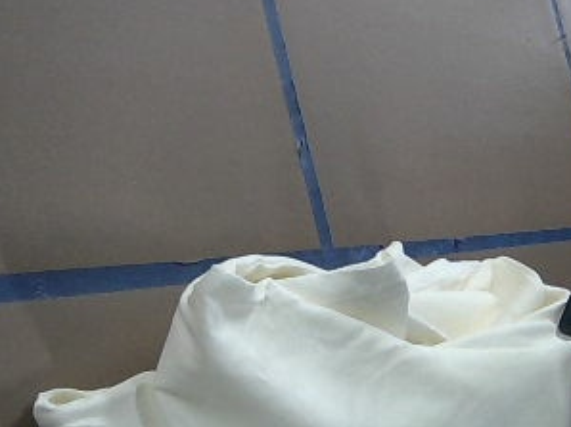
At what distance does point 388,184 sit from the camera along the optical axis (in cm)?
50.5

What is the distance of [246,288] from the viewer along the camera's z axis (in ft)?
1.133

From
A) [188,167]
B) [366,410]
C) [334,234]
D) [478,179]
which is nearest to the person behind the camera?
[366,410]

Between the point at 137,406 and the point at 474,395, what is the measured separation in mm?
157

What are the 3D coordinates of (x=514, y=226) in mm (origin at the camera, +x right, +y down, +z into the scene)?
(158, 9, 608)

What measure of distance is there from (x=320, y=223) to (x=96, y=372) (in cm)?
15.9

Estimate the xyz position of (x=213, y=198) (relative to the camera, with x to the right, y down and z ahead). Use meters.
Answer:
(-0.032, -0.007, 0.398)

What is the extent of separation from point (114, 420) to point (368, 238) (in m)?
0.204

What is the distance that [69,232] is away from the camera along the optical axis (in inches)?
13.21

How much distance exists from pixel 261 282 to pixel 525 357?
5.37 inches

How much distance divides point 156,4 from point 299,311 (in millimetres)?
153

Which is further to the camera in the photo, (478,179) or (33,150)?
(478,179)

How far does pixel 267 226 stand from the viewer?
0.419 meters

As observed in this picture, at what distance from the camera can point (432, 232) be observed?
1.730ft

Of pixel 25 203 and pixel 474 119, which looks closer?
pixel 25 203

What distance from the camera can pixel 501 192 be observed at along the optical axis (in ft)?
1.992

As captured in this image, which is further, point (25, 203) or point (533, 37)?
point (533, 37)

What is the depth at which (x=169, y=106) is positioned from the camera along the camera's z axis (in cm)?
39.3

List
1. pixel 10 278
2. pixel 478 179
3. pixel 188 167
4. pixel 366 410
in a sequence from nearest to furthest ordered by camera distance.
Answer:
pixel 10 278 → pixel 366 410 → pixel 188 167 → pixel 478 179

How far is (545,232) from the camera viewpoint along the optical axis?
0.642 metres

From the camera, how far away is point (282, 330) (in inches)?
14.06

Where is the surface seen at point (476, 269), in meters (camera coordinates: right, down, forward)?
(0.105, 0.031, 0.488)

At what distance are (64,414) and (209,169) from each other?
0.454 ft
